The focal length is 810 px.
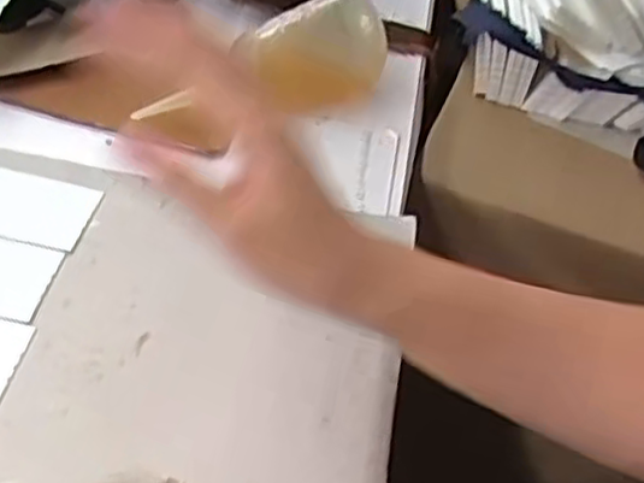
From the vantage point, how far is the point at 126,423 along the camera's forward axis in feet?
1.26

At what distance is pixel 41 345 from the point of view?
16.03 inches

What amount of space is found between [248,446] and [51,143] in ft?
0.81

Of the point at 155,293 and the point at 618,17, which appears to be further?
the point at 618,17

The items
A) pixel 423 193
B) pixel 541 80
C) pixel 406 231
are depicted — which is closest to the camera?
pixel 406 231

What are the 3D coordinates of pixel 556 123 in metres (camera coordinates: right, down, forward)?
(0.172, -0.087, 0.623)

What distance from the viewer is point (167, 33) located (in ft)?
1.88

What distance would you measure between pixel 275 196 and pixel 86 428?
153 mm

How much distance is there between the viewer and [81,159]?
0.50 metres

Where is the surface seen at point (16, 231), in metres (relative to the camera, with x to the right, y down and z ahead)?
(-0.177, -0.006, 0.455)

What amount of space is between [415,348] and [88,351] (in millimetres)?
166

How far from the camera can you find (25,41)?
550 mm

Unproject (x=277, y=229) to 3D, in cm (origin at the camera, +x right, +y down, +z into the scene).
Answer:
(-1.8, -0.5, 33.0)

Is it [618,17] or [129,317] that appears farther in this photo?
[618,17]

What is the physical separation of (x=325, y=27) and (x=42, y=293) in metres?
0.25

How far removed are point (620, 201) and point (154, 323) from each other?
32.9cm

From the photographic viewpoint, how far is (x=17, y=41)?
0.55 metres

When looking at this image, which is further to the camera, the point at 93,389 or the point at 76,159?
the point at 76,159

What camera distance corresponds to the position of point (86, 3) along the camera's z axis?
0.57 metres

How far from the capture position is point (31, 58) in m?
0.54

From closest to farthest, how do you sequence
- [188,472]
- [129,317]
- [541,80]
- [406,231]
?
[188,472], [129,317], [406,231], [541,80]

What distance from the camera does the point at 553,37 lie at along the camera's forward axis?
0.59 metres

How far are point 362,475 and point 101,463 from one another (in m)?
0.12
